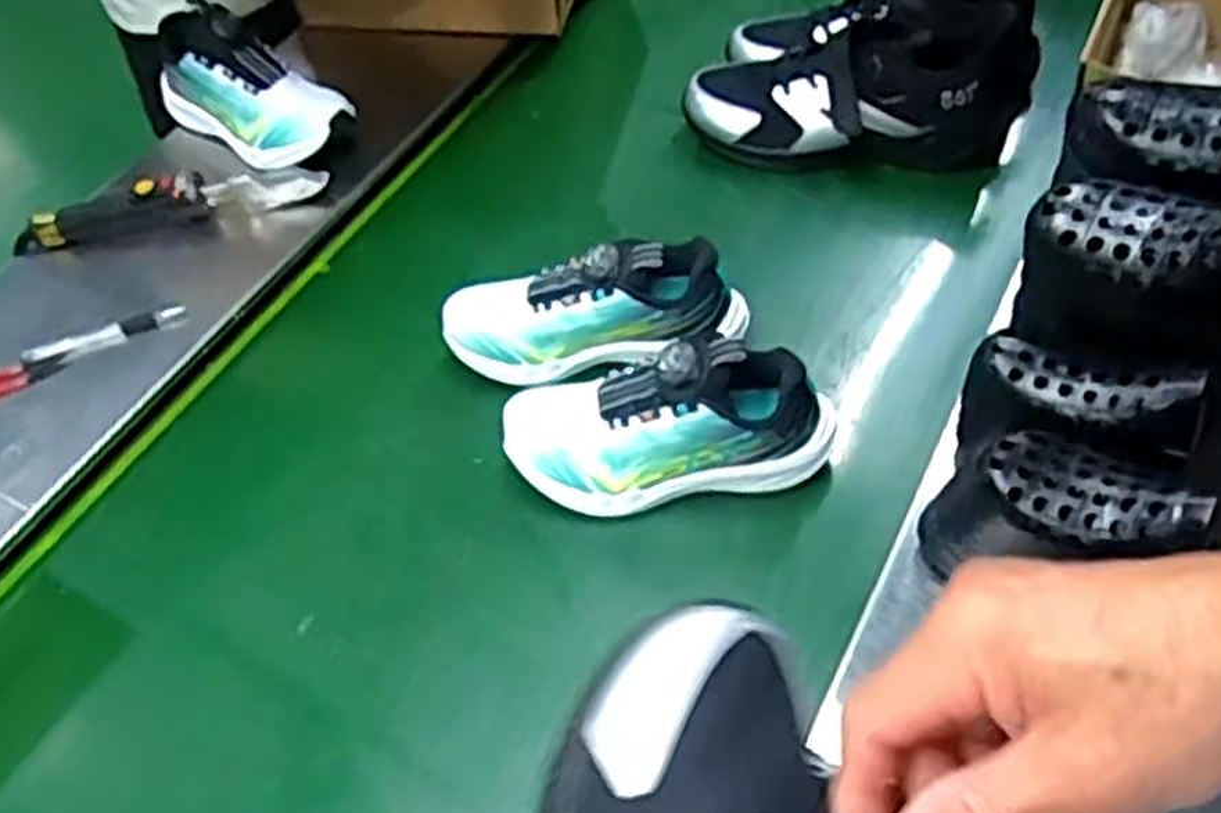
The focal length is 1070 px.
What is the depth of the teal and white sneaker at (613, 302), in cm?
83.5
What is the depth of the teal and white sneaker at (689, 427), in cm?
75.0
